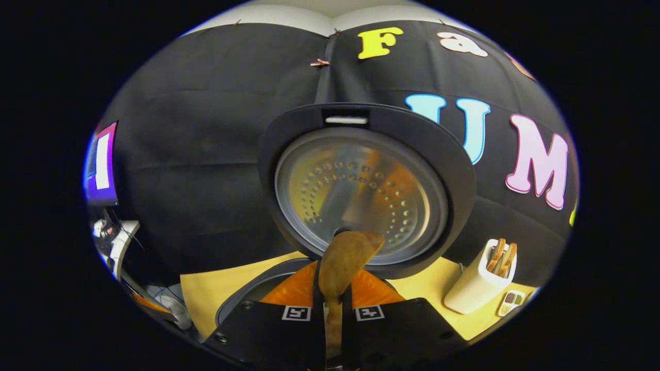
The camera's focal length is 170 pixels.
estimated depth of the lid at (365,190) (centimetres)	14.9
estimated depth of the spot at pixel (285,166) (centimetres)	17.2
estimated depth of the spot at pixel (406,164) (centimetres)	11.3
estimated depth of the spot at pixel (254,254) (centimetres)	101.0
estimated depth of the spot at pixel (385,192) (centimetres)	14.1
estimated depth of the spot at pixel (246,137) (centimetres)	79.9
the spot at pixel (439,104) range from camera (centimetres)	42.4
